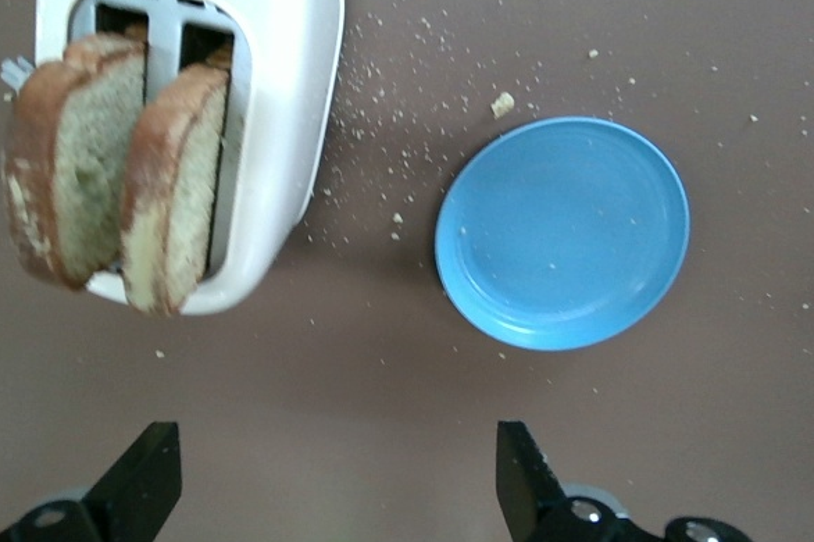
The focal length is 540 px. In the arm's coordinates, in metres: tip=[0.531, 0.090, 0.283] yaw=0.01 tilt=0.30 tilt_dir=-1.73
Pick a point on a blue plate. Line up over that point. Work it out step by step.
Blue plate: at (561, 236)
Where the gripper would land: (379, 171)
Error right in the image ≈ 0.150 m
Error up in the image ≈ -0.054 m
Image right, in the arm's axes = (cos(yaw), sin(yaw)) = (cos(0.01), sin(0.01)) = (1.000, 0.010)
Image up, in the arm's axes = (-sin(yaw), cos(yaw)) = (-0.010, 1.000)
Move = error right × image right + error up × image up = 0.150 × (1.000, 0.010) + (-0.054) × (-0.010, 1.000) = (0.151, -0.052) m
Target = tip + move = (0.531, 0.090) + (0.151, -0.052) = (0.682, 0.038) m
Length of the move = √(0.151² + (-0.052)²) = 0.160 m
Lined up before the move (within 0.02 m)? 0.160 ≥ 0.02, so no
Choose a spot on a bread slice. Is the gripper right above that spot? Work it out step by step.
Bread slice: at (81, 102)
Where the gripper would land: (379, 171)
Error right in the image ≈ -0.109 m
Error up in the image ≈ 0.089 m
Image right, in the arm's axes = (cos(yaw), sin(yaw)) = (cos(0.01), sin(0.01)) = (1.000, 0.010)
Image up, in the arm's axes = (-sin(yaw), cos(yaw)) = (-0.010, 1.000)
Move = error right × image right + error up × image up = -0.109 × (1.000, 0.010) + 0.089 × (-0.010, 1.000) = (-0.110, 0.088) m
Target = tip + move = (0.531, 0.090) + (-0.110, 0.088) = (0.421, 0.178) m
Length of the move = √((-0.110)² + 0.088²) = 0.141 m
Lined up (within 0.02 m)? 0.141 ≥ 0.02, so no
